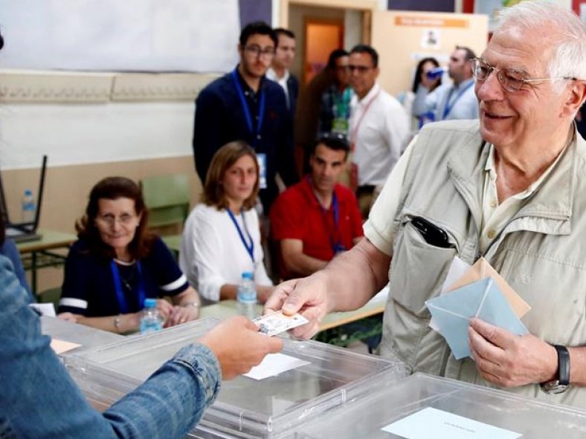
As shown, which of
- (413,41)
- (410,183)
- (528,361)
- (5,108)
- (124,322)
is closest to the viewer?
(528,361)

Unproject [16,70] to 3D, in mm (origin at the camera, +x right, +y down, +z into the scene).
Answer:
(-1787, -967, 5586)

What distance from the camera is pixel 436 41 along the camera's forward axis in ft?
32.3

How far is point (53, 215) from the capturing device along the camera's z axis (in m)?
5.91

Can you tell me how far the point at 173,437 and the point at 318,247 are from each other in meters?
3.63

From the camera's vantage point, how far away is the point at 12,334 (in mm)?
1006

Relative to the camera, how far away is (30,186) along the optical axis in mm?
5729

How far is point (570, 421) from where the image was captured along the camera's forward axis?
1.41 meters

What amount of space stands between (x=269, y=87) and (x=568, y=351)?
3920 millimetres

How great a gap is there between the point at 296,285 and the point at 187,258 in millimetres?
2462

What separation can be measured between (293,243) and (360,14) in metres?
6.37

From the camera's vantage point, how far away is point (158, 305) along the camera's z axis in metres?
3.44

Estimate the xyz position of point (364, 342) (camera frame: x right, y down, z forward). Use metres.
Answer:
(0.38, 0.67, 4.61)

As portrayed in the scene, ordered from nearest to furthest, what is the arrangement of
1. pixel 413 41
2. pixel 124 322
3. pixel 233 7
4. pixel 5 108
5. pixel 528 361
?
pixel 528 361, pixel 124 322, pixel 5 108, pixel 233 7, pixel 413 41

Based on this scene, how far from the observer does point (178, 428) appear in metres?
1.21

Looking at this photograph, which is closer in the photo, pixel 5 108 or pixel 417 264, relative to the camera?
pixel 417 264

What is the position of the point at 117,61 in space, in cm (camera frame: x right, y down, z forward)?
(-128, -115, 626)

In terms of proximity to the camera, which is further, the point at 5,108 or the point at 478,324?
the point at 5,108

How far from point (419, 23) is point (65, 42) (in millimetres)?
4921

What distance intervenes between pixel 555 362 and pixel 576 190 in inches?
14.7

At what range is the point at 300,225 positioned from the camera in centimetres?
476

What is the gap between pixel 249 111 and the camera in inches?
209

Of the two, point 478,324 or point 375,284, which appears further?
point 375,284
